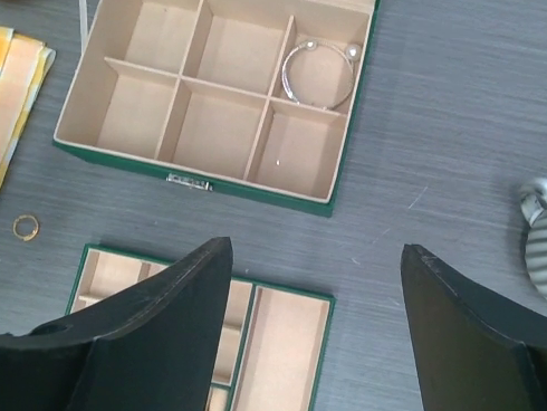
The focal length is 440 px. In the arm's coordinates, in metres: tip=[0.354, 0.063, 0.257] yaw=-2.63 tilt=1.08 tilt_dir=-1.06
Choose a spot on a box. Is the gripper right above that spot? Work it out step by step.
Box: at (274, 333)
Going straight down, the gripper lands at: (316, 274)
Gap right in the image ≈ -0.035 m
Gap up in the image ≈ -0.050 m
Image right, in the arm's axes = (cos(yaw), sin(yaw)) = (cos(-2.63), sin(-2.63)) = (-0.872, -0.490)
Image up, in the arm's axes = (-sin(yaw), cos(yaw)) = (0.490, -0.872)
Move = gap right · image right + gap up · image up = -0.035 · (-0.872, -0.490) + (-0.050) · (0.490, -0.872) = (0.006, 0.061) m
New position = tip + move = (0.354, 0.063) + (0.006, 0.061) = (0.360, 0.124) m
Length of the move = √(0.006² + 0.061²) = 0.061 m
Lined up (within 0.02 m)? 0.061 ≥ 0.02, so no
